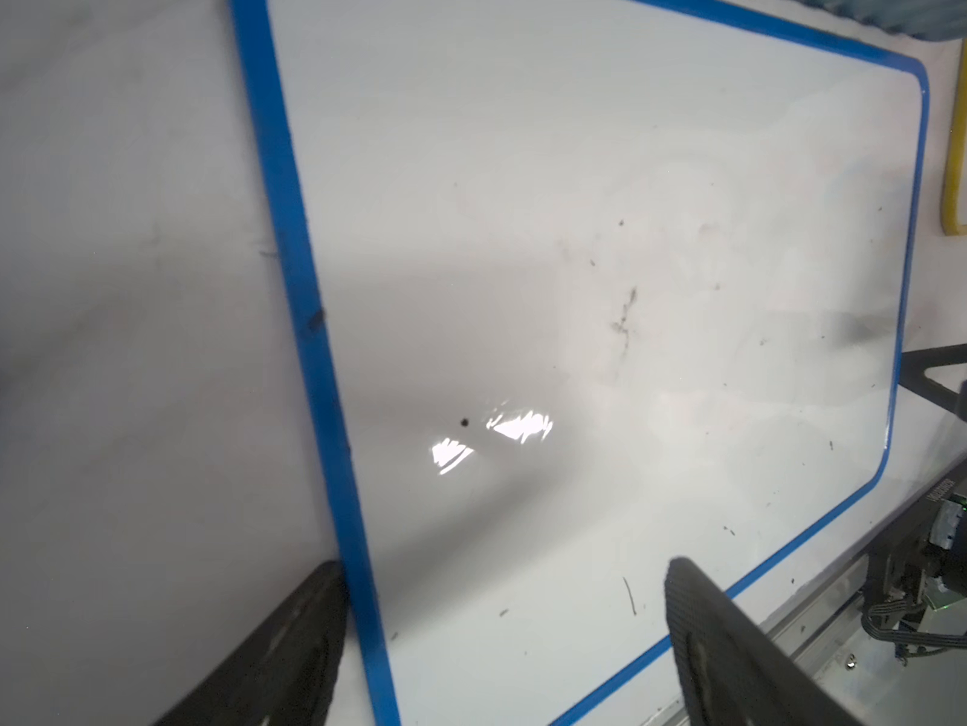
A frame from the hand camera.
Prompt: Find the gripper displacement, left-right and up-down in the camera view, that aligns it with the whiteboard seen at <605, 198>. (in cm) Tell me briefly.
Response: Go 2.7 cm right and 7.3 cm up.

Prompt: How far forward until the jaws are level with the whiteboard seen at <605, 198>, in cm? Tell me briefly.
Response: Around 6.1 cm forward.

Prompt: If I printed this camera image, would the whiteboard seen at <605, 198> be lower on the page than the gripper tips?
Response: No.

